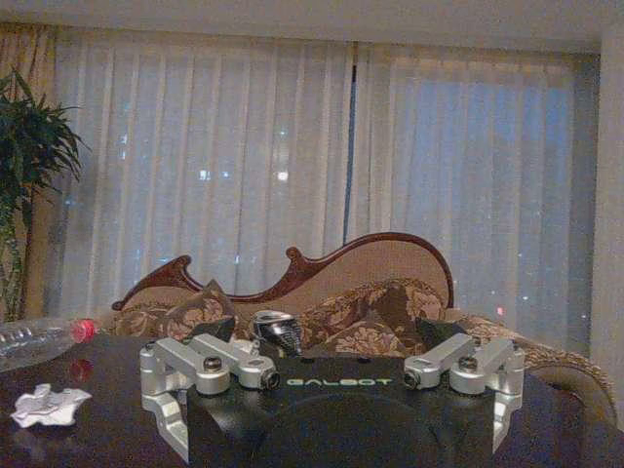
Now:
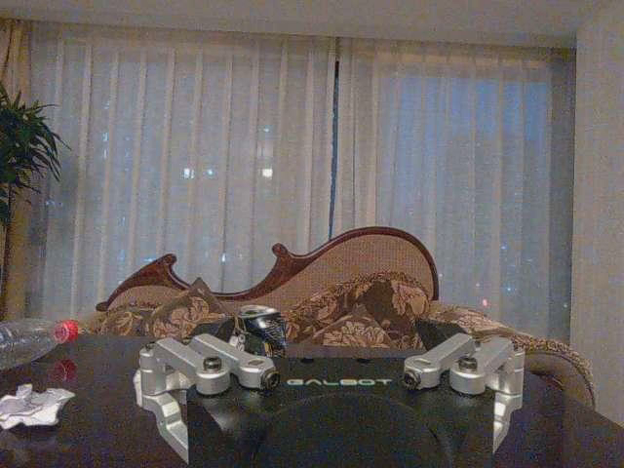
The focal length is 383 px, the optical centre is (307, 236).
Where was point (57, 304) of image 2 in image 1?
[74, 302]
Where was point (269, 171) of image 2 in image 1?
[284, 174]
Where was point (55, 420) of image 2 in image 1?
[71, 420]
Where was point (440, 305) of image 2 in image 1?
[455, 313]
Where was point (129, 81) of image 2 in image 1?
[149, 84]
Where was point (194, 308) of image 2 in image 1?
[208, 310]
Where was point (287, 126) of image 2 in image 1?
[303, 130]
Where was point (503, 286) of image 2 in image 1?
[520, 294]
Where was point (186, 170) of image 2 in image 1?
[202, 172]
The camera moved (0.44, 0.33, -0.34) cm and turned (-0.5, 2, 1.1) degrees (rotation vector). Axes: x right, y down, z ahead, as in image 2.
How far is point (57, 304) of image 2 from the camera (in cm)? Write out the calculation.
In image 1: (74, 302)
Lens distortion: small
Corrected for the turn = (74, 302) rotated by (0.5, -2, -1.1) degrees = (57, 305)
Parallax in y = 305 − 304 = 1 px, too small to triangulate
Estimated depth ≈ 253.5 cm
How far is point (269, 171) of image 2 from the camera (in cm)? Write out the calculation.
In image 1: (284, 174)
Lens distortion: small
Corrected for the turn = (284, 174) rotated by (0.5, -2, -1.1) degrees = (269, 171)
Parallax in x = 269 − 269 = 0 px, too small to triangulate
Estimated depth ≈ 258.3 cm
